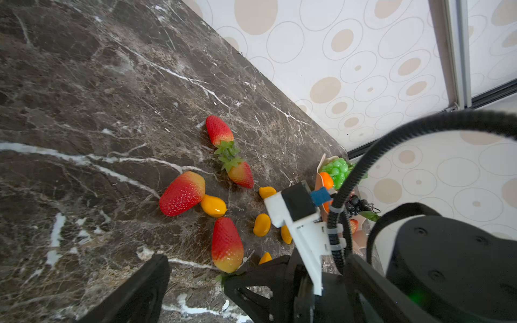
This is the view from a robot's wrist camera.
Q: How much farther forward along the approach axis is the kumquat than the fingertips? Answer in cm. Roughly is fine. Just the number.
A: 13
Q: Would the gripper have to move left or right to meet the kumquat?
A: left
